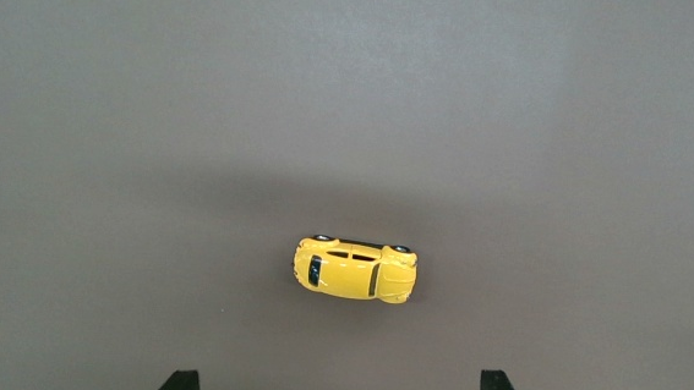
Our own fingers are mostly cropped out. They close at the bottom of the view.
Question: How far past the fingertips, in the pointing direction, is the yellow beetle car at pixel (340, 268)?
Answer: 22 cm in the pointing direction.

